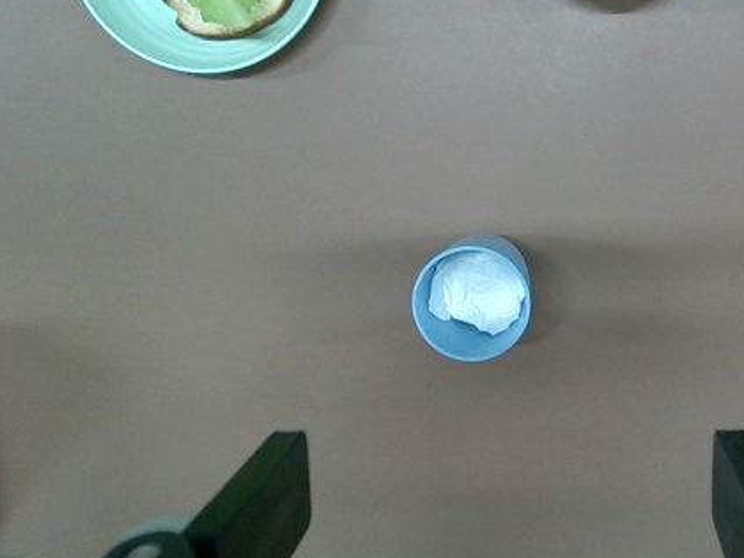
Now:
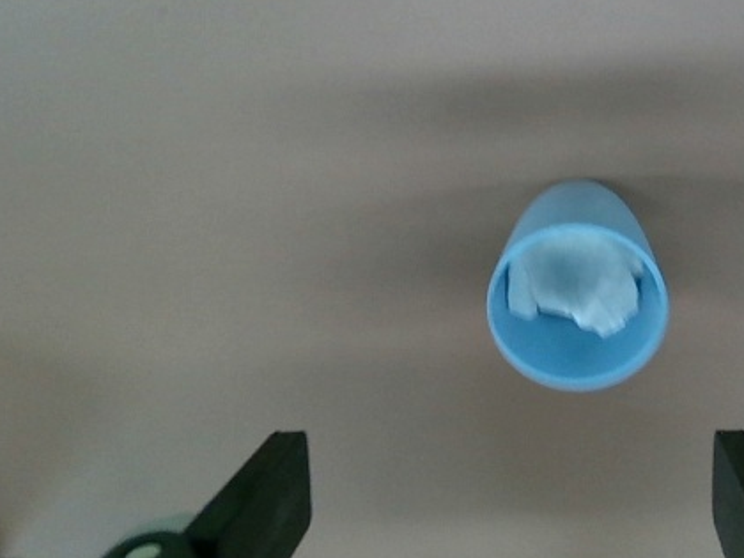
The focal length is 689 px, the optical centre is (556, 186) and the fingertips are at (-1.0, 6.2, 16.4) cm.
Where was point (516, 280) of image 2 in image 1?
[435, 288]
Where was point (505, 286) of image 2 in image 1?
[427, 290]
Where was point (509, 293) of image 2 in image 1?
[428, 294]
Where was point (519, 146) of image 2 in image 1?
[451, 206]
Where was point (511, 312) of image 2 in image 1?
[428, 308]
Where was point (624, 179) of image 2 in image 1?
[523, 238]
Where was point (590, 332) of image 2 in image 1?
[484, 331]
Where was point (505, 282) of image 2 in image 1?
[428, 288]
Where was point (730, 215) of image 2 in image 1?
[597, 269]
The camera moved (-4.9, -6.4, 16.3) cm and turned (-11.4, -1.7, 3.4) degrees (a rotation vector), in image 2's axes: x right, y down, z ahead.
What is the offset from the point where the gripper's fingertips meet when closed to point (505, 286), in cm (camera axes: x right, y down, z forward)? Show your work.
Match in image 1: (427, 290)
Lens distortion: small
With the camera's turn undone = (427, 290) rotated by (11.4, 1.7, -3.4) degrees = (452, 159)
Shift in y = 159 - 286 = -127 px
Pixels from centre = 159 - 186 = -27 px
Depth = (focal length · move down - pixels from centre · move ahead) / shift = (689 · (-6.4) - (-27) · 16.3) / (-127) = (-4409.6 - (-440.1)) / (-127) = -3969.5 / (-127) = 31.3 cm
Right of the camera = (x - centre x) · depth / focal length = (505 - 556) · 31.3 / 689 = -2.3 cm
Down from the camera = (y - centre y) · depth / focal length = (286 - 186) · 31.3 / 689 = 4.5 cm
From the fingertips = (right, down, depth) - fingertips = (-2.3, 4.5, 31.3) - (-1.0, 6.2, 16.4) = (-1.3, -1.7, 14.9) cm
Between the fingers? no
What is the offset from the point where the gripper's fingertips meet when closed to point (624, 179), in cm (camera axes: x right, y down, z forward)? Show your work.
Match in image 1: (523, 238)
Lens distortion: small
With the camera's turn undone = (523, 238) rotated by (11.4, 1.7, -3.4) degrees = (542, 102)
Shift in x = 542 - 624 = -82 px
Pixels from centre = 542 - 556 = -14 px
Depth = (focal length · move right - pixels from centre · move ahead) / shift = (689 · (-4.9) - (-14) · 16.3) / (-82) = (-3376.1 - (-228.2)) / (-82) = -3147.9 / (-82) = 38.4 cm
Right of the camera = (x - centre x) · depth / focal length = (624 - 556) · 38.4 / 689 = 3.8 cm
Down from the camera = (y - centre y) · depth / focal length = (179 - 186) · 38.4 / 689 = -0.4 cm
From the fingertips = (right, down, depth) - fingertips = (3.8, -0.4, 38.4) - (-1.0, 6.2, 16.4) = (4.8, -6.6, 22.0) cm
Between the fingers? no
